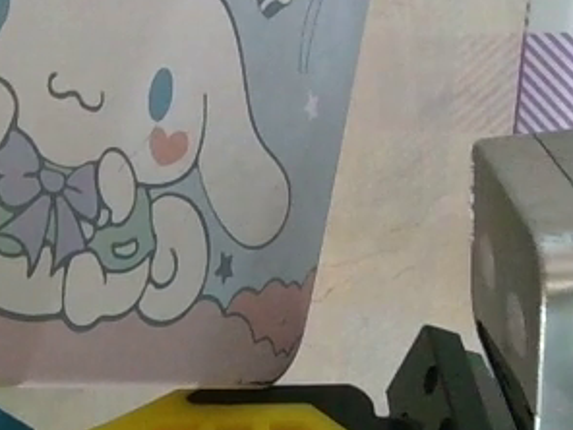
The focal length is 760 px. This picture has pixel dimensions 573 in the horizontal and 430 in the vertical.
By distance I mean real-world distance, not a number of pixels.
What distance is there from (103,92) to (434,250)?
400mm

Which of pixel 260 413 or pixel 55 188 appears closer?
pixel 55 188

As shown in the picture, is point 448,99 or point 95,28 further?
point 448,99

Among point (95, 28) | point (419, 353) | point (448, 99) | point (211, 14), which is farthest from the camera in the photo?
point (448, 99)

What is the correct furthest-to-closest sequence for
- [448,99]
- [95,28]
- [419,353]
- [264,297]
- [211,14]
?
[448,99], [419,353], [264,297], [211,14], [95,28]

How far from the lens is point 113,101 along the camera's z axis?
4.12 inches

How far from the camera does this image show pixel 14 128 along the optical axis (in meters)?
0.09

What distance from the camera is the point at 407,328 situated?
45.7 cm

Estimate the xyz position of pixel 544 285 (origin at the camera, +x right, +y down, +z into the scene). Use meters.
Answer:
(0.035, 0.010, 0.111)

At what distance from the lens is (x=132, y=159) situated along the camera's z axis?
11.1 cm

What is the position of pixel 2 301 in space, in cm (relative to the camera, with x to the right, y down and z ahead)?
(-3.6, 1.1, 9.3)

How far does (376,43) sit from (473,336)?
0.920 ft

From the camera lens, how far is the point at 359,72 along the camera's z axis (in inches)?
14.19

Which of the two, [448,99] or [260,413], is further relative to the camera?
[448,99]

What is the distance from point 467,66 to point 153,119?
42.1 centimetres

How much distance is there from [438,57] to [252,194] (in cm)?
33.9

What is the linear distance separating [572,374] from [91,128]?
7.7 centimetres

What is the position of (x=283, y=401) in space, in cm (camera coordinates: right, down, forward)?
(-0.1, 3.9, 16.0)

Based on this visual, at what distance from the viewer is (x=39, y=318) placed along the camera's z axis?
9.9cm

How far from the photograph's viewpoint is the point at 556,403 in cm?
12.1

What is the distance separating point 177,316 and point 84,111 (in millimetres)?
42

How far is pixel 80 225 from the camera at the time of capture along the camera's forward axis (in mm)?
104

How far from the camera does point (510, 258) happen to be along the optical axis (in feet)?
0.41
